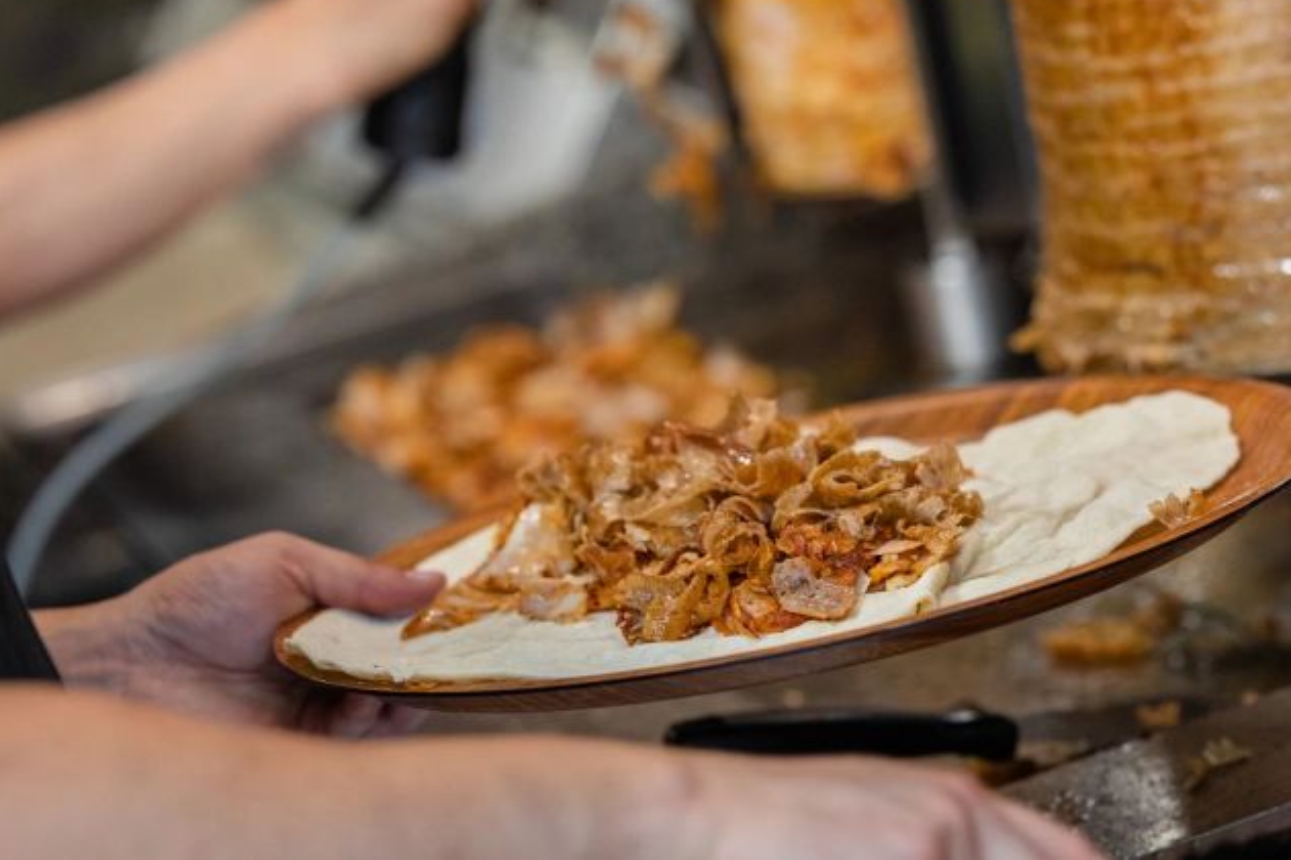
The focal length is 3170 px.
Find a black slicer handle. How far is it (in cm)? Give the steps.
Location: (852, 732)
Edges: (668, 732), (1015, 736)
Size in the image = sqrt((1015 - 668)^2 + (736 - 732)^2) = 347 px
Actual size: about 13.2 cm
Distance = focal length * actual size / size in the image = 3170 * 13.2 / 347 = 120.6 cm
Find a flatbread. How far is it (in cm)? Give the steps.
Location: (1009, 547)
Edges: (314, 662), (1238, 449)
Size in the image = sqrt((1238 - 314)^2 + (662 - 449)^2) = 948 px
Actual size: about 32.5 cm
Distance = focal length * actual size / size in the image = 3170 * 32.5 / 948 = 108.7 cm
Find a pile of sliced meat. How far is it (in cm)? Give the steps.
Location: (719, 531)
Edges: (412, 621), (976, 498)
Size in the image = sqrt((976 - 412)^2 + (621 - 498)^2) = 577 px
Actual size: about 19.9 cm
Distance = focal length * actual size / size in the image = 3170 * 19.9 / 577 = 109.3 cm
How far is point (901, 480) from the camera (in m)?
1.087
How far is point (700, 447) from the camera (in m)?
1.132
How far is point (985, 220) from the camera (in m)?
1.671
